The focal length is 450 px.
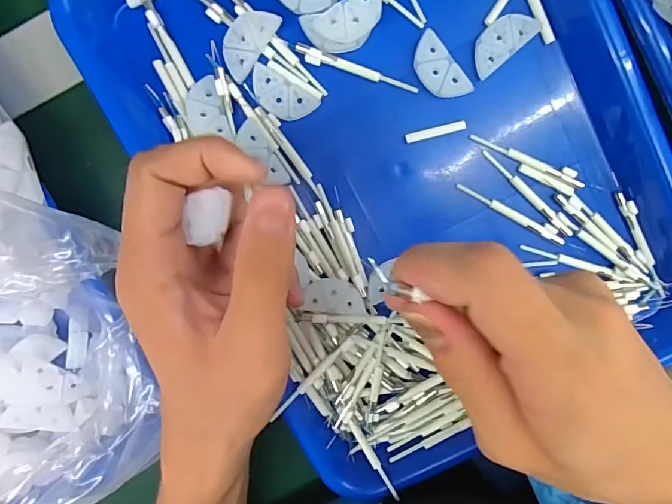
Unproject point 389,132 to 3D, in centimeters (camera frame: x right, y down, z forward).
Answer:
(3.1, -6.8, 25.0)

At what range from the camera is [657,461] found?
0.153m

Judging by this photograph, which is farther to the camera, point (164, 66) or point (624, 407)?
point (164, 66)

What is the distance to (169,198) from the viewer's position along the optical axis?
0.555 ft

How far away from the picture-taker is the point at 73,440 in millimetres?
235

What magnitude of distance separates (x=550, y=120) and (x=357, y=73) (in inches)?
4.38

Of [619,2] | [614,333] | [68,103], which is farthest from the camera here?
[68,103]

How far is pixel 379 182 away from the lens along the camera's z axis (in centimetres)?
25.5

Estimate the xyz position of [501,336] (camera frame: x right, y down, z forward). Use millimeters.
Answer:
(49, 25, 130)

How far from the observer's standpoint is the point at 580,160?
24.9 cm

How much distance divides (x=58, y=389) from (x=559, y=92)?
330 millimetres

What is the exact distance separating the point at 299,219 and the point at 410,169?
7.0 cm

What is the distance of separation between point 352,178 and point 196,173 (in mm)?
107

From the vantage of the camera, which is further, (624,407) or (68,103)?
(68,103)

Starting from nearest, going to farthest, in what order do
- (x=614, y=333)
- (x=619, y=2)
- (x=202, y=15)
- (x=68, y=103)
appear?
(x=614, y=333), (x=619, y=2), (x=202, y=15), (x=68, y=103)

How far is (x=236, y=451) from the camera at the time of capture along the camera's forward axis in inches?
7.53

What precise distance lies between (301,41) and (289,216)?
13.2cm

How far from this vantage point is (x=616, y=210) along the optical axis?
0.823ft

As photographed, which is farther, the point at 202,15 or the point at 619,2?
the point at 202,15

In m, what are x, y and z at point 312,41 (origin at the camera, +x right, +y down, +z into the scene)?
(-0.013, -0.113, 0.239)

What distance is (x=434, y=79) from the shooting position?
0.788 ft

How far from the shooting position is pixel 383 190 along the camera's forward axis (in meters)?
0.256

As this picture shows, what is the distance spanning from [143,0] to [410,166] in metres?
0.169
